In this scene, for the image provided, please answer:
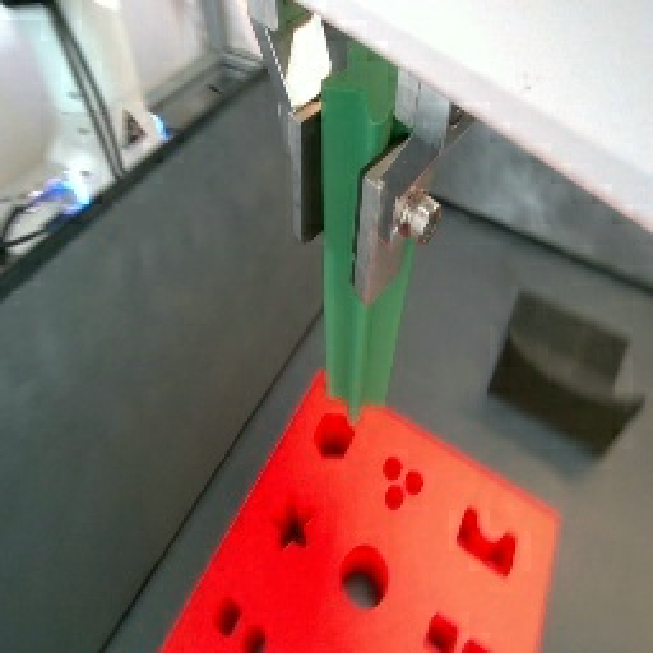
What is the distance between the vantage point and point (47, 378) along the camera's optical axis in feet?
1.05

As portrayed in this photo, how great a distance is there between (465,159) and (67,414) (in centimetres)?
56.6

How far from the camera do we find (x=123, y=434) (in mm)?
352

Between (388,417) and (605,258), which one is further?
(605,258)

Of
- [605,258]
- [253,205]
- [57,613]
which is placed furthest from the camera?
[605,258]

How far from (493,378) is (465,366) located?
0.04 meters

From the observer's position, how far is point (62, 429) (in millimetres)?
323

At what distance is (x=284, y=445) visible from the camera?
0.37m

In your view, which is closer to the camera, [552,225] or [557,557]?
[557,557]

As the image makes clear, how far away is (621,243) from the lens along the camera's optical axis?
524 mm

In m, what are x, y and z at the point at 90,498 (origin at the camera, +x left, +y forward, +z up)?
(0.191, 0.332, -0.107)

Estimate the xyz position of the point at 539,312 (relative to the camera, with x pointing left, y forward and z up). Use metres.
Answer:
(-0.260, 0.468, 0.015)

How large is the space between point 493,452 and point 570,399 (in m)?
0.08

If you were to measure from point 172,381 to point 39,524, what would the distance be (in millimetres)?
132

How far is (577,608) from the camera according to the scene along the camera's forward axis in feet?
1.10

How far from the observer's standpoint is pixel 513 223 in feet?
1.89

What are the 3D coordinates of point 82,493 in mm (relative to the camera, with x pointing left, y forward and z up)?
(196, 328, -102)

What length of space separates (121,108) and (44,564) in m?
0.41

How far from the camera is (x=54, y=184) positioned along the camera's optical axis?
1.870 feet

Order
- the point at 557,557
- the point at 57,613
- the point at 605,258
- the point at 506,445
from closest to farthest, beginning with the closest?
the point at 57,613 < the point at 557,557 < the point at 506,445 < the point at 605,258

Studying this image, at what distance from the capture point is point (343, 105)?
0.12 metres

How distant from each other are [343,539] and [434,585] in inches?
2.92
